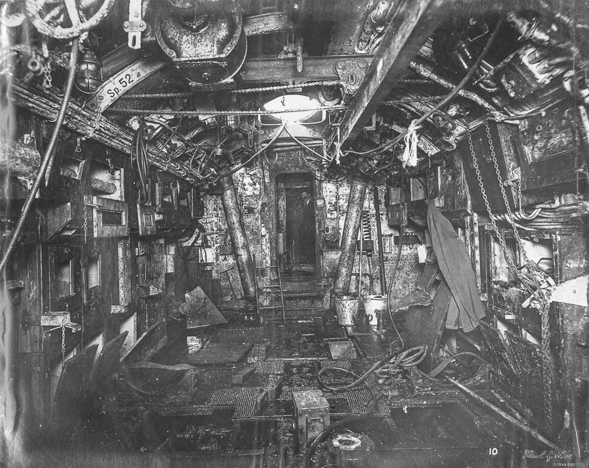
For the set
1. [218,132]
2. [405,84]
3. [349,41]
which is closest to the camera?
[349,41]

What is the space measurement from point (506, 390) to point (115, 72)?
6339 millimetres

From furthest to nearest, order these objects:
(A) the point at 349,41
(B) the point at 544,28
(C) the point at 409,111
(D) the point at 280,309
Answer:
(D) the point at 280,309 > (C) the point at 409,111 > (A) the point at 349,41 > (B) the point at 544,28

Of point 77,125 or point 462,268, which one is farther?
point 462,268

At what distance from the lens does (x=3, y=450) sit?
9.61 feet

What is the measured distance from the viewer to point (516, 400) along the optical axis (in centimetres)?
426

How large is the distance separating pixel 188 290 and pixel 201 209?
7.53 feet

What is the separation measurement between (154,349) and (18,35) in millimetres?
5420

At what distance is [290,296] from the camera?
8984 mm

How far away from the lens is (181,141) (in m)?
6.47

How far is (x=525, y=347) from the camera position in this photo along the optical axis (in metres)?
4.16

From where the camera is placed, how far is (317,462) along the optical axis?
3.28 meters

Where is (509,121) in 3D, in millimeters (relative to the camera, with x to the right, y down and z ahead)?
(2617, -1368, 4082)

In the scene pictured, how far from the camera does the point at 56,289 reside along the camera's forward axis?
404 centimetres

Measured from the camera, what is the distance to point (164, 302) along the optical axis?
7293mm

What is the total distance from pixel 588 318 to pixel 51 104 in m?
5.87

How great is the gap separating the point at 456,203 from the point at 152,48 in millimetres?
5182

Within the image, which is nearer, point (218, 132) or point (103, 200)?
point (103, 200)

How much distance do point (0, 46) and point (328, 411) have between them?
439cm

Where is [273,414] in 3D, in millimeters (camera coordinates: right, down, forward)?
(-262, 2236, 4145)

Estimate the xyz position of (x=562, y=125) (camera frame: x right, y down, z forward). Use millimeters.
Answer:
(2709, -1098, 3389)

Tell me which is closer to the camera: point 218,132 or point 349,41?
point 349,41

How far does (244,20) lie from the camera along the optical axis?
3.55 metres
